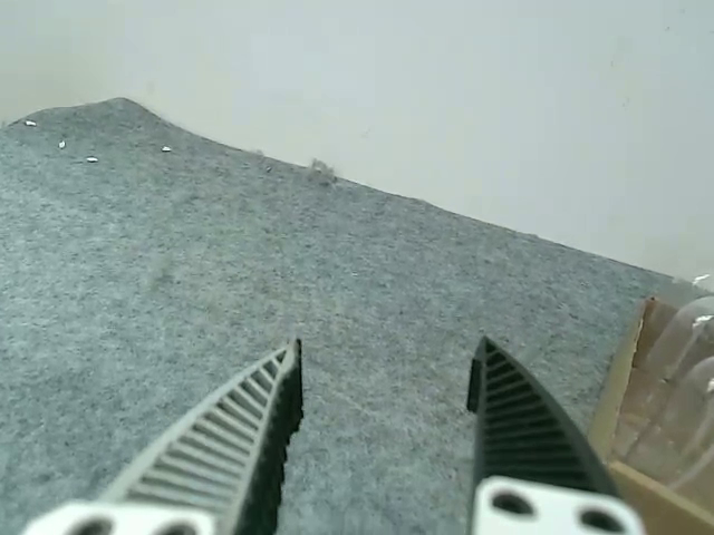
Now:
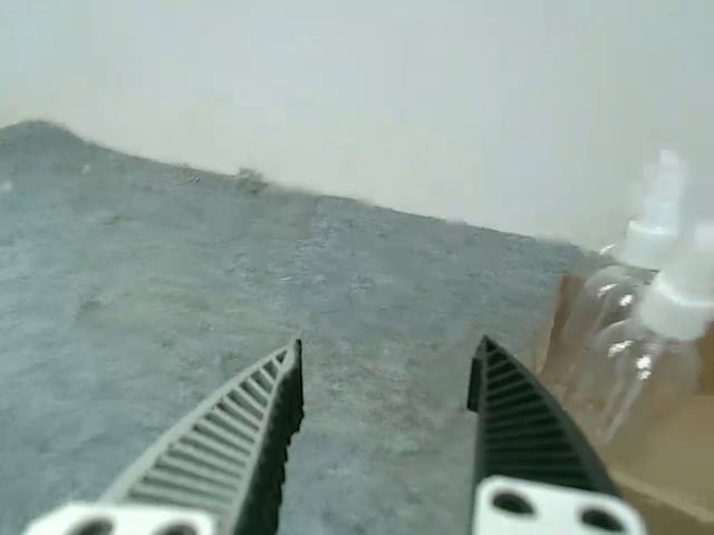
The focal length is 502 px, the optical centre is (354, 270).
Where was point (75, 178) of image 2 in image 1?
[156, 157]
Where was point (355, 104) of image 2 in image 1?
[434, 105]
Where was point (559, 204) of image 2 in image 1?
[641, 225]
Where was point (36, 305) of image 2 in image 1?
[113, 274]
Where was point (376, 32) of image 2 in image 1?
[465, 34]
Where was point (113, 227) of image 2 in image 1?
[189, 207]
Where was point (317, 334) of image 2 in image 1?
[382, 330]
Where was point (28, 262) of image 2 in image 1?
[108, 232]
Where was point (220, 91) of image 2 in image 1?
[300, 84]
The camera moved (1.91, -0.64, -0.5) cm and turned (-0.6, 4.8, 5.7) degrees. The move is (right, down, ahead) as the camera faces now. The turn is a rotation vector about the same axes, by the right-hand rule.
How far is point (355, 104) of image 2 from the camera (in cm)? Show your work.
In image 1: (434, 105)
Lens distortion: small
Corrected for the turn = (434, 105) rotated by (0.6, -4.8, -5.7) degrees = (375, 96)
Disparity in x = 375 - 355 = 20 px
Pixels from centre = 375 - 354 = 21 px
Depth = (focal length * move right - pixels from centre * move ahead) / disparity = (502 * 1.91 - 21 * (-0.5)) / 20 = (958.82 - (-10.5)) / 20 = 969.32 / 20 = 48.5 cm
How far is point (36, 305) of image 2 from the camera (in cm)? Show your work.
In image 1: (113, 274)
Lens distortion: small
Corrected for the turn = (113, 274) rotated by (0.6, -4.8, -5.7) degrees = (61, 296)
Disparity in x = 61 - 36 = 25 px
Pixels from centre = 61 - 354 = -293 px
Depth = (focal length * move right - pixels from centre * move ahead) / disparity = (502 * 1.91 - (-293) * (-0.5)) / 25 = (958.82 - 146.5) / 25 = 812.32 / 25 = 32.5 cm
